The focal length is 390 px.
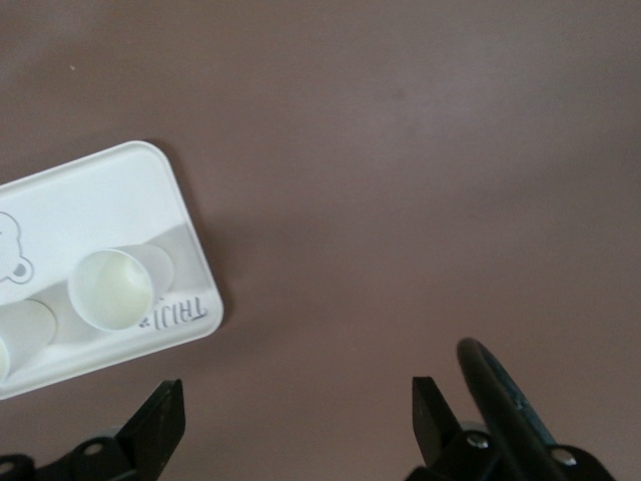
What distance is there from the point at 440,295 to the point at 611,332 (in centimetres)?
20.2

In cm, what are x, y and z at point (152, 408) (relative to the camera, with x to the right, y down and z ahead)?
(-5.5, 5.4, 12.4)

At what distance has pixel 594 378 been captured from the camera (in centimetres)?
44.4

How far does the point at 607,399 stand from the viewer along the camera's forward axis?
0.45 m

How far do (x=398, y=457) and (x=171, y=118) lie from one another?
1.517ft

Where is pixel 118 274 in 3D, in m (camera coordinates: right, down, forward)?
(-0.224, 0.035, 0.422)

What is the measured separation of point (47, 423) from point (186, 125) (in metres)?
0.39

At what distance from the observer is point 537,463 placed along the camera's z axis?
0.305ft

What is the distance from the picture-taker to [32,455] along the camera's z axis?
46.3 centimetres

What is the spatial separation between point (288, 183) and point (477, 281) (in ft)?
0.76

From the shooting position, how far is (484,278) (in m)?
0.43

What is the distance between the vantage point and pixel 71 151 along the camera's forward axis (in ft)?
1.33

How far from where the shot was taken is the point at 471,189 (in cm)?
41.1

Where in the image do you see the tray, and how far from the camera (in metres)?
(90, 200), 0.411 metres

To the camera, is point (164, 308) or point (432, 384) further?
point (164, 308)

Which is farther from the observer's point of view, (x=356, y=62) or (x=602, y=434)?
(x=602, y=434)

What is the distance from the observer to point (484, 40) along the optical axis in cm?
38.7

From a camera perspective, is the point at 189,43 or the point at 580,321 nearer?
the point at 189,43
